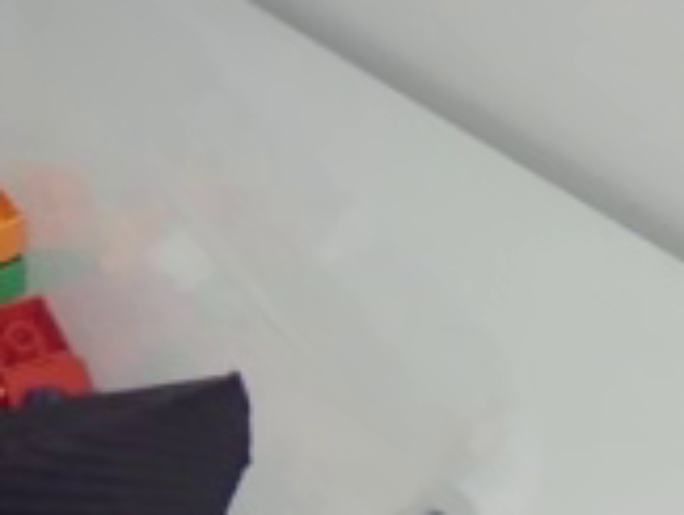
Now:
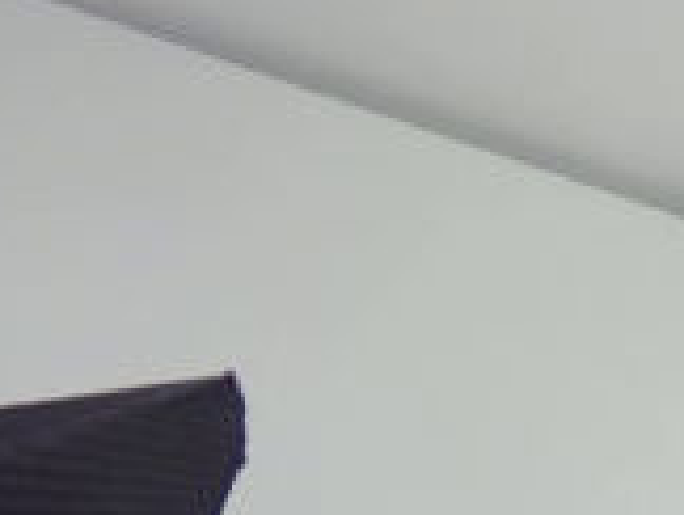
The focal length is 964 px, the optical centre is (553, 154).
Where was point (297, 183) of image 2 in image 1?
out of view
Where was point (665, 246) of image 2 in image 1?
out of view
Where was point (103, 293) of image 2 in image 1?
out of view
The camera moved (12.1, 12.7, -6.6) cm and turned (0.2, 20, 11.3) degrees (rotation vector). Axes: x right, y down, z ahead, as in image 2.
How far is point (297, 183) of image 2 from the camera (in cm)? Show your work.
Match in image 1: out of view, so can't triangulate
Depth: about 50.0 cm
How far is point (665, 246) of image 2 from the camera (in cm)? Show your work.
Match in image 1: out of view, so can't triangulate
Depth: about 58.1 cm
